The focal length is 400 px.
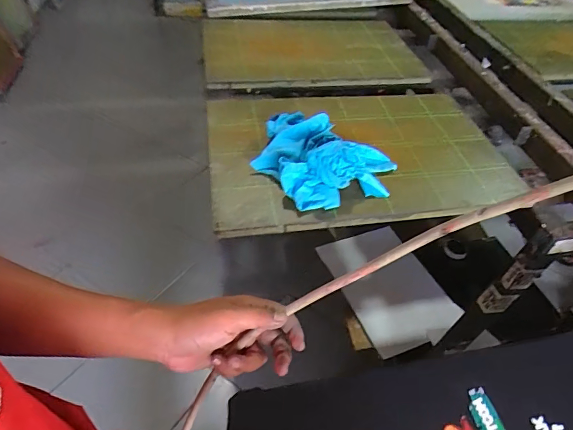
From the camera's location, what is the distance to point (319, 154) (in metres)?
0.66

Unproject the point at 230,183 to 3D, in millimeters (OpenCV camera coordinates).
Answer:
(-96, -55, 721)

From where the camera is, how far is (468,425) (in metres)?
0.45

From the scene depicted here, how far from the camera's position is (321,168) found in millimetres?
679

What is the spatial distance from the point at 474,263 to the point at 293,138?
975mm

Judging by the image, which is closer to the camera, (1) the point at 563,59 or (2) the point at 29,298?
(2) the point at 29,298

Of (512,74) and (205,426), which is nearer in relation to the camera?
(512,74)

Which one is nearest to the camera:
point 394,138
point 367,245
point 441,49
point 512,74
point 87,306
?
point 87,306

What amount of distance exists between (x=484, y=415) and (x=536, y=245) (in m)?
0.42

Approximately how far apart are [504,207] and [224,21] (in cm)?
123.0

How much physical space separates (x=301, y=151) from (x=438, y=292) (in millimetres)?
814

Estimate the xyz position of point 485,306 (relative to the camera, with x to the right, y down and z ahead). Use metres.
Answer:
(0.444, 0.204, 0.864)

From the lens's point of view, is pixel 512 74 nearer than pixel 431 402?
No

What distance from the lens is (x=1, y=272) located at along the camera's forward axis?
38.9 centimetres

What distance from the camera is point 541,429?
17.35 inches

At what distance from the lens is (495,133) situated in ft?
3.07

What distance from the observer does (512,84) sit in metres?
0.94

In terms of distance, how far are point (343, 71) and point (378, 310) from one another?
0.74 meters

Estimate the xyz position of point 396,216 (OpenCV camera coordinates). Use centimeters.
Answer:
(18.9, 0.3, 67.7)

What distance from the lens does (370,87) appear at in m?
1.02

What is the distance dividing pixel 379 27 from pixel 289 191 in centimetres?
84.5

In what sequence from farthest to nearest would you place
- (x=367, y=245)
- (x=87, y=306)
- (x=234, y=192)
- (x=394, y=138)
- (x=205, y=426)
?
1. (x=367, y=245)
2. (x=205, y=426)
3. (x=394, y=138)
4. (x=234, y=192)
5. (x=87, y=306)

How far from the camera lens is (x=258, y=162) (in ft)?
2.43
